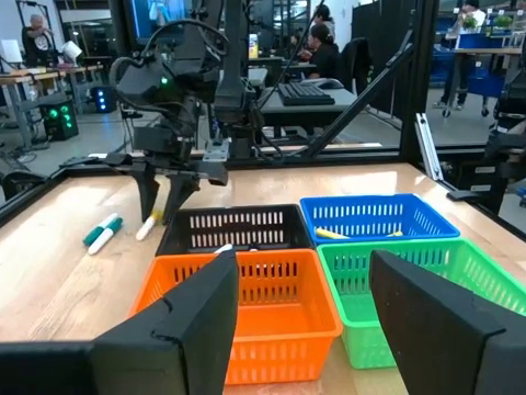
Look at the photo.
The distance from the fingertips to the orange slotted bin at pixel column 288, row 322 is 0.240 metres.
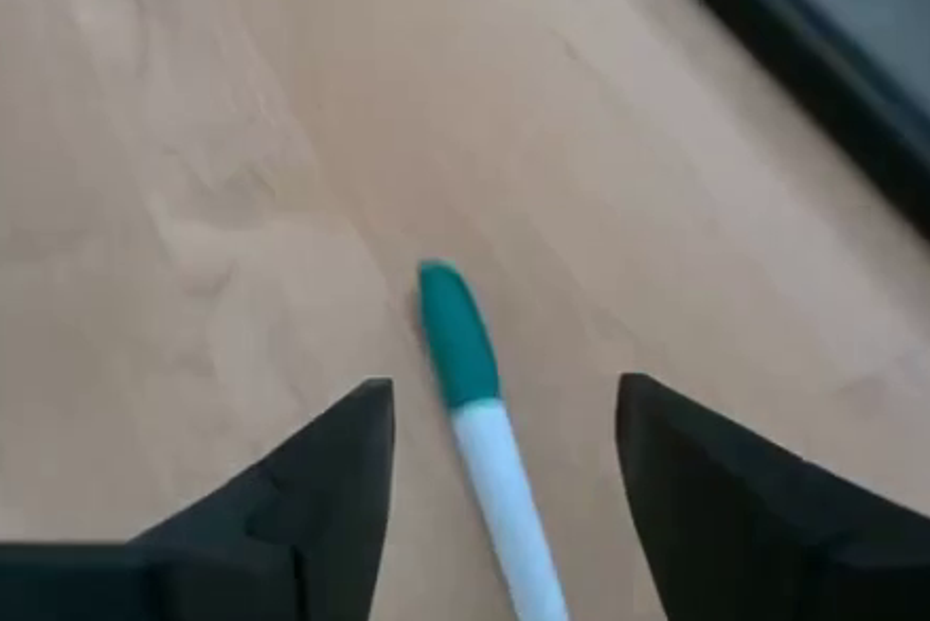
The distance from the fingertips to the white-and-blue marker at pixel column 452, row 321 is 0.060 metres.
